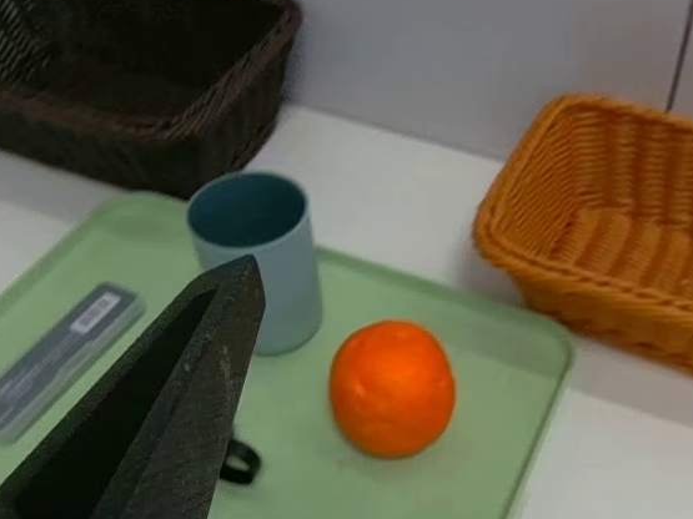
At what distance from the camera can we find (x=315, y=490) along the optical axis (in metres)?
0.473

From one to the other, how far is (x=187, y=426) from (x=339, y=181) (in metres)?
0.589

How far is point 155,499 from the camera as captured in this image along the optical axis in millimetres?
85

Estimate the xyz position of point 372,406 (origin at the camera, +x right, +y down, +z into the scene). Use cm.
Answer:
(1.5, 8.0, 44.1)

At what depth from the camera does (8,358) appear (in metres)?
0.569

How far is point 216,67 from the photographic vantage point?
747mm

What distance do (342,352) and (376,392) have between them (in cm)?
3.4

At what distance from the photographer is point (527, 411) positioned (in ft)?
1.632

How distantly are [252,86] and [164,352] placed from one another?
0.561 m

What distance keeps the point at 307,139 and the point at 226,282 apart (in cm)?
61.9

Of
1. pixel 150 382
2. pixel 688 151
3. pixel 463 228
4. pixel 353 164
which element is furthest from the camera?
pixel 353 164

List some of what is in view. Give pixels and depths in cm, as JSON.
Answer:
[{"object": "orange", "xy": [393, 386], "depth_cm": 44.0}]

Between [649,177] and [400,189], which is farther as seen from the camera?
[400,189]

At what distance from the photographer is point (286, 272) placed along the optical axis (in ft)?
1.611

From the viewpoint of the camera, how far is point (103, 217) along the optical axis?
65.8 cm

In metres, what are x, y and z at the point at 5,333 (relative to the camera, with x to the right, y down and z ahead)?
(-0.222, 0.051, 0.585)

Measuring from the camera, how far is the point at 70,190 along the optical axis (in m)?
0.693

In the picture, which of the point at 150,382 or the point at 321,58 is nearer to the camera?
the point at 150,382
